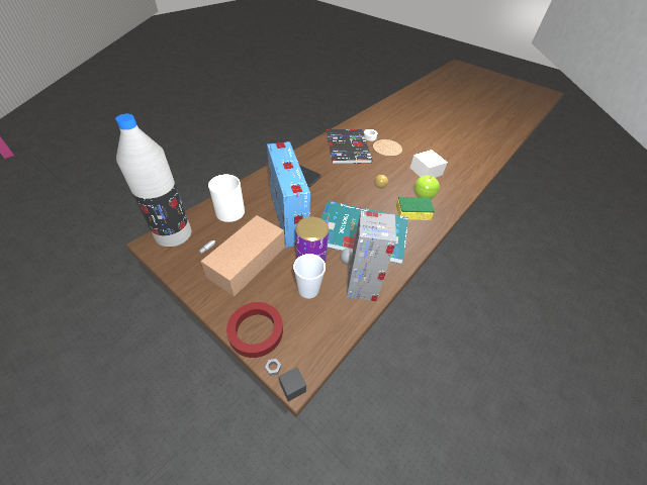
- the box seen at (x=428, y=164) observed depth: 1010 mm
- camera-nearest of the cup seen at (x=309, y=270) and pixel (x=429, y=206): the cup seen at (x=309, y=270)
- distance between the cup seen at (x=309, y=270) and the bottle seen at (x=152, y=183): 372 mm
- depth reading for pixel (x=71, y=341): 1365 mm
- the bottle seen at (x=152, y=183) range from camera: 662 mm
- depth reading for pixel (x=431, y=419): 1243 mm
- closer to camera (pixel (x=79, y=148) vs pixel (x=87, y=323)): pixel (x=87, y=323)
